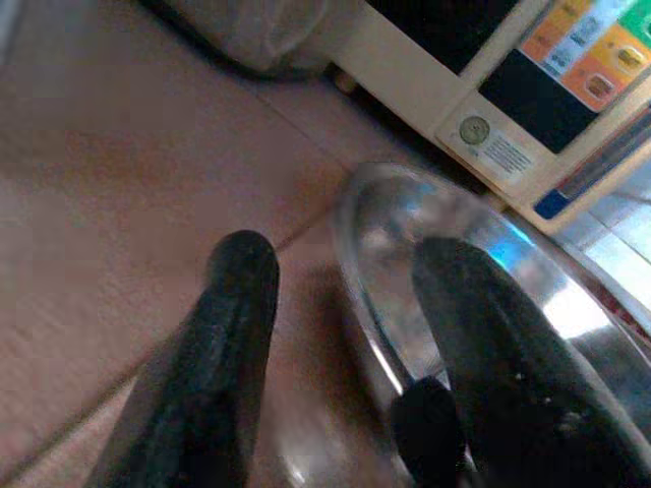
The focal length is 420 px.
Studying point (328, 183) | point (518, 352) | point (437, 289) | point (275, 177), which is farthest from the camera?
point (328, 183)

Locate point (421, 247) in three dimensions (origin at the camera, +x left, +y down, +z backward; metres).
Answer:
(-0.023, 0.001, -0.101)

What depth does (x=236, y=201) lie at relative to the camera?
155mm

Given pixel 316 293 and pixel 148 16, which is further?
pixel 148 16

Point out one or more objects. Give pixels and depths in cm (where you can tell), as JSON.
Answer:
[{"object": "bowl", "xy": [390, 242]}, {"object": "tiled counter", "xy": [131, 174], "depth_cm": 13.3}]

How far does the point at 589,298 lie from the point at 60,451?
229mm

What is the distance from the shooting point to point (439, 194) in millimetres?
200

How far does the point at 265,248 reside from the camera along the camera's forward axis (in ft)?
0.318

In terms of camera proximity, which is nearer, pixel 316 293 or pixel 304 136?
pixel 316 293

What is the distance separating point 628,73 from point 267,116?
8.47 inches

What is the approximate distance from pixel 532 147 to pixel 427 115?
73 mm

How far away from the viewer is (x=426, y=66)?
0.272 meters

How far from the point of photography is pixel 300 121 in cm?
24.1

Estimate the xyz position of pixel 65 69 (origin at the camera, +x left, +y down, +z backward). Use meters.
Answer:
(0.096, -0.064, -0.149)

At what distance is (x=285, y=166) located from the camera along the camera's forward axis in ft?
0.640

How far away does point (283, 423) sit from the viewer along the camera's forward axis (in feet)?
0.339

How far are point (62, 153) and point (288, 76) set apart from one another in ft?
0.513

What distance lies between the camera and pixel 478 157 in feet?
0.942
